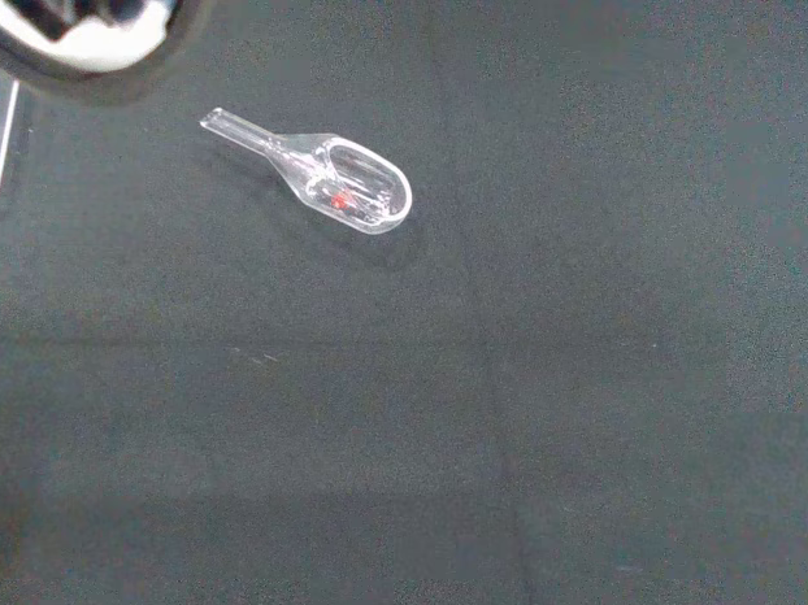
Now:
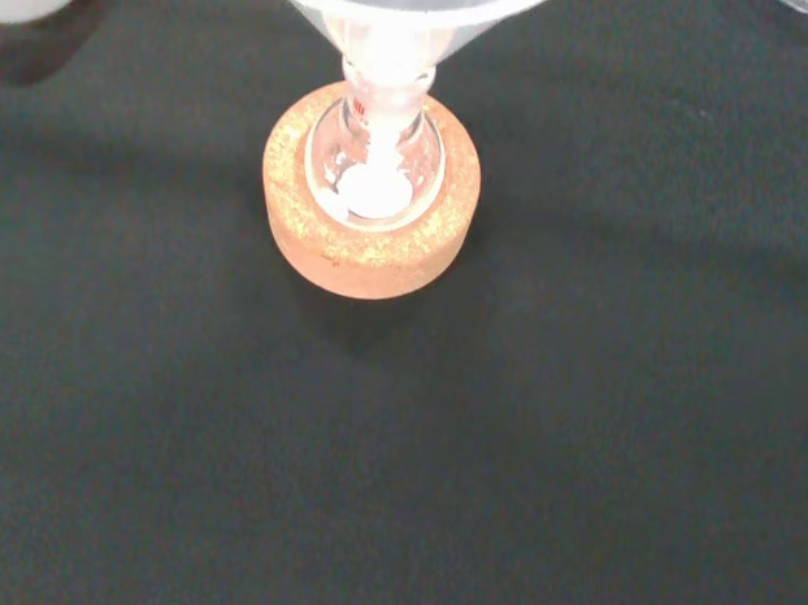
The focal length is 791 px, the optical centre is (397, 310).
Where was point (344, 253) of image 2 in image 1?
out of view
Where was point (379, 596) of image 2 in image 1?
out of view
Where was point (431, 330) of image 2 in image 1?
out of view
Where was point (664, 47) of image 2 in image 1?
[226, 291]
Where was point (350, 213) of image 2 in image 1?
out of view
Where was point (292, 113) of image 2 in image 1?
out of view
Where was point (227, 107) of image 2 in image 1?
out of view
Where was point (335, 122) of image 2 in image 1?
out of view
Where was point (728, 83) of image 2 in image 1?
[294, 320]
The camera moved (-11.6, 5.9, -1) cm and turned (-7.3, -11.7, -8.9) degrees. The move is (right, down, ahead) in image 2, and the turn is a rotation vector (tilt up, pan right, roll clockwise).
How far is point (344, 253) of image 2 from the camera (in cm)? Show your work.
Same point in image 1: out of view, so can't triangulate
Estimated depth ≈ 27.3 cm
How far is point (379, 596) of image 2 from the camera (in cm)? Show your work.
Same point in image 1: out of view, so can't triangulate
Estimated depth ≈ 26.0 cm
